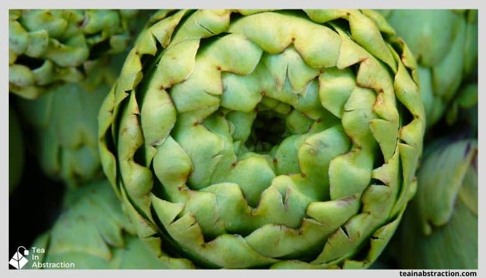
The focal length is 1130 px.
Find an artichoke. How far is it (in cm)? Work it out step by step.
Position in the image: (265, 136)
Edge pixels: (101, 141), (424, 129)
Apparent span = √((424 − 101)² + (141 − 129)²) = 323 px
True span ≈ 10.0 cm
Depth = focal length × true span ÷ apparent span = 1130 × 10.0 ÷ 323 = 35.0 cm
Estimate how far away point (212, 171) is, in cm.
35.0
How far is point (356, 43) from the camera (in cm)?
35.2
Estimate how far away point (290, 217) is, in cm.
34.6
